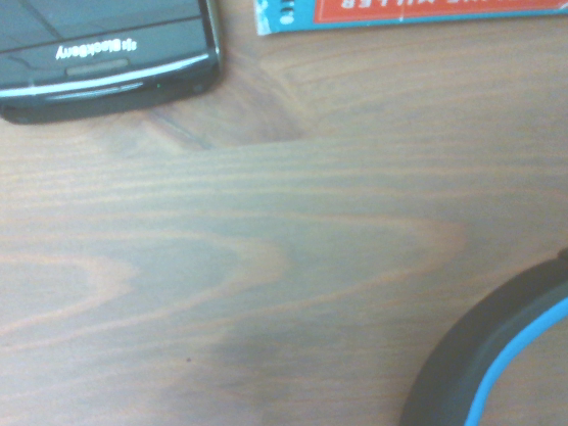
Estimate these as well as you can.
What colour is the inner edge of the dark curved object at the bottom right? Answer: Bright blue
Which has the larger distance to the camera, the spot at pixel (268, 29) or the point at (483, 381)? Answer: the spot at pixel (268, 29)
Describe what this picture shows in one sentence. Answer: A blurry view of a wooden surface with a BlackBerry phone at the top left, a blue and red printed item at the top right, and a dark curved object with a blue inner edge at the bottom right.
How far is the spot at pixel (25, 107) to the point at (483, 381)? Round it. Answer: ~0.12 metres
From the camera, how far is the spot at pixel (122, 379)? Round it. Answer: ~0.16 metres
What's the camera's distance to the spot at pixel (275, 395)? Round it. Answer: ~0.16 metres
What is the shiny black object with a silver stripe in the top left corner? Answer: It is a BlackBerry phone.
